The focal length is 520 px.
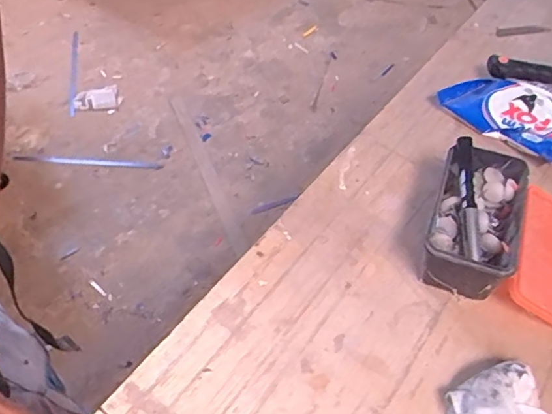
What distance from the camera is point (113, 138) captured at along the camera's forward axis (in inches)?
68.72

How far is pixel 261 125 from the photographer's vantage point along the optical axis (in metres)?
1.729

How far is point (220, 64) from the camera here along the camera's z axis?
201.8cm

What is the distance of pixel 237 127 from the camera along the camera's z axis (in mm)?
1773

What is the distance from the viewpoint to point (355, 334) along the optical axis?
1.502 feet

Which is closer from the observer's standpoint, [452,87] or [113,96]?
[452,87]

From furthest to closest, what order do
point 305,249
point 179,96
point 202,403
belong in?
point 179,96 > point 305,249 > point 202,403

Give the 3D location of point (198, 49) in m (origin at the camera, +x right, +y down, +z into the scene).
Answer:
(-0.313, -0.631, 2.122)

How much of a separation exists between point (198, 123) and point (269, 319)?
137.8cm

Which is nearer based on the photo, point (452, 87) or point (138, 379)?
point (138, 379)

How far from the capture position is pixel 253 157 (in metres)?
1.657

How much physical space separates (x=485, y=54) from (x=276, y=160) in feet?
3.279

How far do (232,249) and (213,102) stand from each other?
59.8 centimetres

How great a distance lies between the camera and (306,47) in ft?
6.789

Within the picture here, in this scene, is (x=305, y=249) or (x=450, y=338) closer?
(x=450, y=338)

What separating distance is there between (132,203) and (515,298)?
1300 millimetres

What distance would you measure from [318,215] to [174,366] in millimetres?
207

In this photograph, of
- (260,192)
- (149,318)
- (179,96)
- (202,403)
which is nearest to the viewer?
(202,403)

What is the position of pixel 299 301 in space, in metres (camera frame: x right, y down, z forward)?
(0.022, 0.088, 0.482)

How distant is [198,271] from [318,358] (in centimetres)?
101.3

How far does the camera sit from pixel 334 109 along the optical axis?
1787mm

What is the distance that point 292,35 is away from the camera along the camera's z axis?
2.096m

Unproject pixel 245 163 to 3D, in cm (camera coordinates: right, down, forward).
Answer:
(-9.5, -13.7, 165.4)
